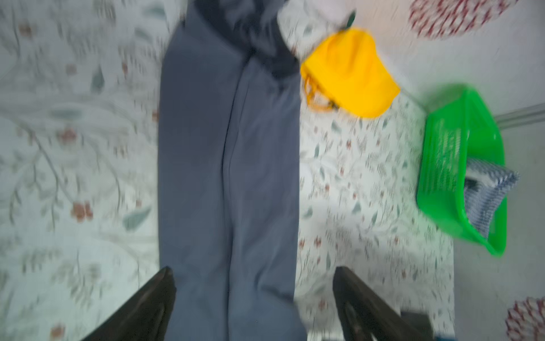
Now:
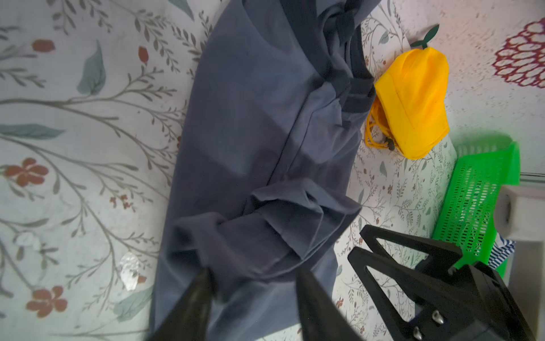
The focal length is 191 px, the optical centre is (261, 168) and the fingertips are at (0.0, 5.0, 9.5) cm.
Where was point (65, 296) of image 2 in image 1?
[92, 210]
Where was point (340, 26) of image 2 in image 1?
[254, 22]
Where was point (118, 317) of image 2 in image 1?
[125, 227]
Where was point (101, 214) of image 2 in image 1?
[108, 160]
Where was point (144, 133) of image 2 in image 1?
[130, 110]
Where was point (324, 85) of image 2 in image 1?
[250, 61]
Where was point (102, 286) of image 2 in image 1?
[113, 205]
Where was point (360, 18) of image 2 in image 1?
[267, 15]
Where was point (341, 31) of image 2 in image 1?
[255, 26]
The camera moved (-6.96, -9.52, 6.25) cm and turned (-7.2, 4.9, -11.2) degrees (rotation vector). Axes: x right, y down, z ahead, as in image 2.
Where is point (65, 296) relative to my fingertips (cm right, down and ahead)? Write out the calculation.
In image 1: (92, 210)
Lens distortion: small
Corrected for the turn = (92, 210) rotated by (7.2, -4.9, 11.2) degrees = (59, 150)
Shift in y = 150 - 296 = -146 px
Pixels from centre = 150 - 168 = -18 px
Depth = (focal length * move down - pixels from centre * move ahead) / shift = (191 * (-9.52) - (-18) * 6.25) / (-146) = (-1818.32 - (-112.5)) / (-146) = -1705.82 / (-146) = 11.7 cm
Right of the camera ~ -12.0 cm
Down from the camera ~ 7.4 cm
From the fingertips = (right, down, depth) - fingertips = (-12.0, 7.4, 11.7) - (0.0, 5.0, 9.5) = (-12.0, 2.4, 2.2) cm
Between the fingers? no
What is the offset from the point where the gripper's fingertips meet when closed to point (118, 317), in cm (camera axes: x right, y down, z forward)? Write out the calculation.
In image 1: (125, 227)
Lens distortion: small
Corrected for the turn = (125, 227) rotated by (7.2, -4.9, 11.2) degrees = (95, 175)
Shift in y = 175 - 317 = -142 px
Pixels from centre = 175 - 168 = 7 px
Depth = (focal length * move down - pixels from centre * move ahead) / shift = (191 * (-9.52) - 7 * 6.25) / (-142) = (-1818.32 - 43.75) / (-142) = -1862.07 / (-142) = 13.1 cm
Right of the camera ~ -9.8 cm
Down from the camera ~ 9.6 cm
From the fingertips = (right, down, depth) - fingertips = (-9.8, 9.6, 13.1) - (0.0, 5.0, 9.5) = (-9.8, 4.6, 3.6) cm
Between the fingers? no
